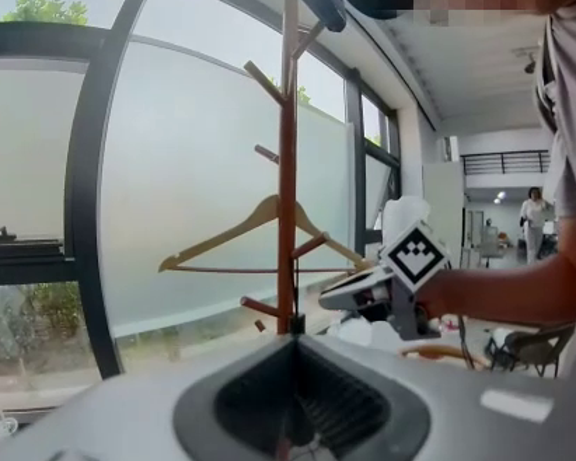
- does the spot at (393, 258) sit further than 400 mm away from the lens
(a) Yes
(b) No
- (b) No
- Along the viewing direction, how far away is the spot at (321, 161)?
(a) 1405 mm
(b) 2099 mm
- (a) 1405 mm
- Camera distance of the spot at (156, 348)?
(a) 470 mm
(b) 259 mm
(c) 852 mm
- (c) 852 mm
- Checking: how far is the spot at (321, 161) from the spot at (156, 348)?
(a) 342 mm
(b) 1470 mm
(c) 556 mm
(d) 904 mm
- (b) 1470 mm
- What's the distance to the spot at (415, 53) from the camera position?
(a) 3195 mm
(b) 358 mm
(c) 1540 mm
(d) 742 mm
- (c) 1540 mm
- What depth would a depth sensor at the camera report for the spot at (302, 83)?
(a) 1307 mm
(b) 1879 mm
- (a) 1307 mm
- Depth of the spot at (111, 306) from the viewer?
(a) 1185 mm
(b) 365 mm
(c) 658 mm
(d) 2137 mm
- (c) 658 mm
- Please compute the straight-line distance between the spot at (111, 306) and the spot at (302, 83).
(a) 921 mm
(b) 1673 mm
- (b) 1673 mm
